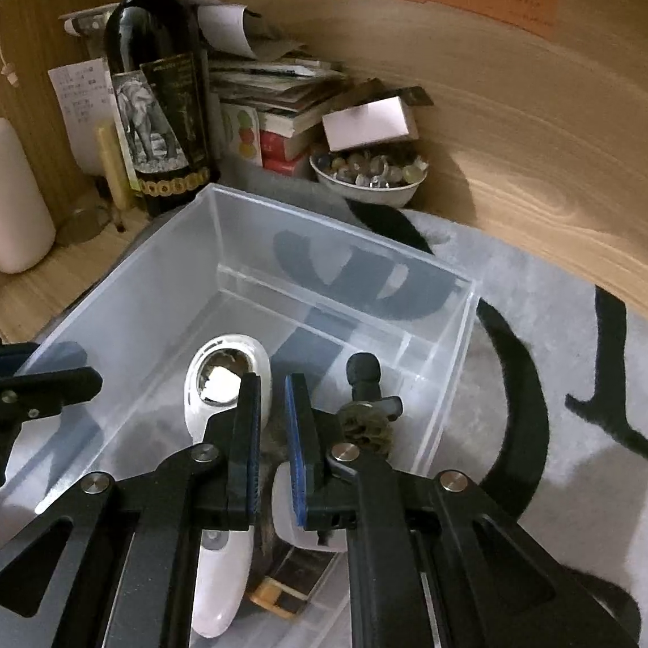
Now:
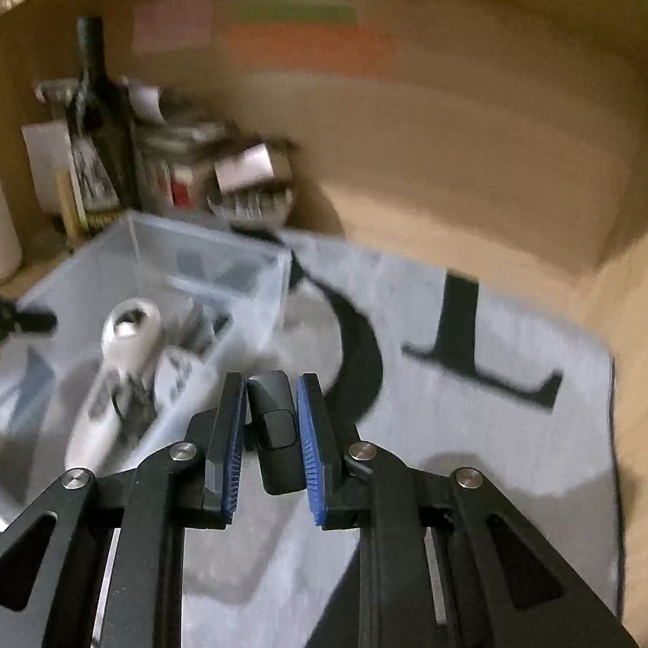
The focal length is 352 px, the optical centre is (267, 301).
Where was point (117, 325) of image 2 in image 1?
[202, 377]
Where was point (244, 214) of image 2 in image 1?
[364, 185]
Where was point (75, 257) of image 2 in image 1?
[123, 264]
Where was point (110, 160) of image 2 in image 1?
[173, 107]
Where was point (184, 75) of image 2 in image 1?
[268, 0]
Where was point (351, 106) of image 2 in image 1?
[501, 59]
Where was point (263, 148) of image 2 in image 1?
[395, 103]
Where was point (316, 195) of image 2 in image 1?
[448, 166]
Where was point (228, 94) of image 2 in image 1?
[331, 25]
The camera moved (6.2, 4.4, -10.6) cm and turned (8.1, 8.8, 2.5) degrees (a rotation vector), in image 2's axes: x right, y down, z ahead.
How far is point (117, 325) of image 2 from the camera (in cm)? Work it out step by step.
Same point in image 1: (202, 377)
Lens distortion: too large to triangulate
Depth by eye ≈ 25.6 cm
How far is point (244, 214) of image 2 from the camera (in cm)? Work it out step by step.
Same point in image 1: (364, 185)
Lens distortion: too large to triangulate
Depth by eye ≈ 39.7 cm
